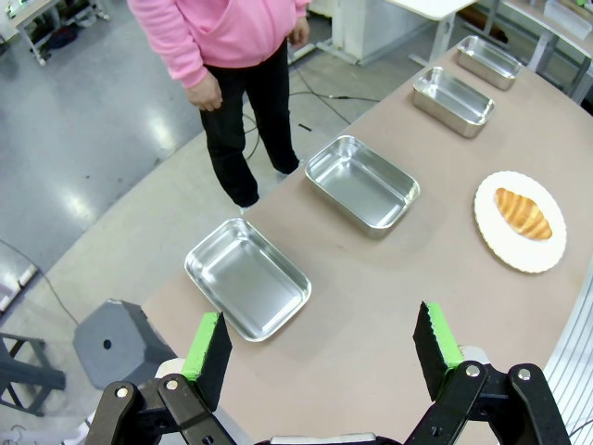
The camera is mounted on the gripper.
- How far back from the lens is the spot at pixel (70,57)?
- It's 273 cm away.
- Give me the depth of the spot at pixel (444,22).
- Depth: 114 cm.
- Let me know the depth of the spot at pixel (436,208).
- Looks like 59 cm.
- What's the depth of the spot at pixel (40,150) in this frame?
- Roughly 205 cm from the viewpoint.
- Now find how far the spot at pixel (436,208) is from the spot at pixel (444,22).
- My estimate is 106 cm.
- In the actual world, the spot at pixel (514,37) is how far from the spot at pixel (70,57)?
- Looks like 461 cm.
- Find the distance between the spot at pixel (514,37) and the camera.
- About 243 cm from the camera.
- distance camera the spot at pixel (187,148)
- Looks like 191 cm.
